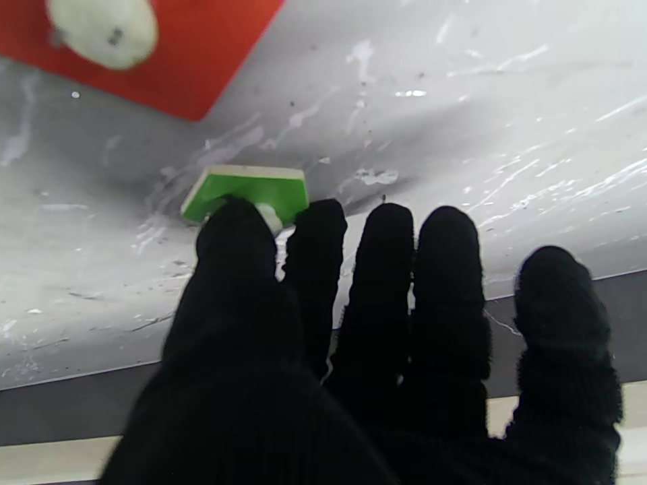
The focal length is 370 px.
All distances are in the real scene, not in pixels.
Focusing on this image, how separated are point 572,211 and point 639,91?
0.082 m

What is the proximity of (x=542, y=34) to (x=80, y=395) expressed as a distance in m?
0.499

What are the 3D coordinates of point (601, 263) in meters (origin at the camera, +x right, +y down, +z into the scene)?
(0.204, 0.015, 0.270)

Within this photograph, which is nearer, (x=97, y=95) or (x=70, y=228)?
(x=97, y=95)

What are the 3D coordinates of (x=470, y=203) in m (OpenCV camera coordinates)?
(0.060, -0.016, 0.150)

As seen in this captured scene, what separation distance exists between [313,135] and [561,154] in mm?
89

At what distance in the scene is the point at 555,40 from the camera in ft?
0.267

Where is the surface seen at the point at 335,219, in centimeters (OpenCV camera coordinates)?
(0.4, -0.8, 12.5)

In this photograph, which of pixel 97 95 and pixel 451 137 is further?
pixel 451 137

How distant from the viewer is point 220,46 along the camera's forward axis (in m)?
0.068

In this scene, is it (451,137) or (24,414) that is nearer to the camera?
(451,137)

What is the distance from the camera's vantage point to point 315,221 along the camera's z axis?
0.123 meters

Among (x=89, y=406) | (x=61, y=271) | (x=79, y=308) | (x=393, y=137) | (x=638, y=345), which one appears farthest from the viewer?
(x=89, y=406)

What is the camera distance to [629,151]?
0.428 ft

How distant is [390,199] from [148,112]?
0.279ft

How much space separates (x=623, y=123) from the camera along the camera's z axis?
0.114m

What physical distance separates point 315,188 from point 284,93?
0.042 meters

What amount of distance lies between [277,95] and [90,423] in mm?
450

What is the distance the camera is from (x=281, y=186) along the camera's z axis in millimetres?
112

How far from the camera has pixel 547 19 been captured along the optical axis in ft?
0.249

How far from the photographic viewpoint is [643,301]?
1.011ft

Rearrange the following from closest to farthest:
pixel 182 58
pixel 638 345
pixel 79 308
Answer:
pixel 182 58
pixel 79 308
pixel 638 345

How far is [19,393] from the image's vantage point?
417 millimetres
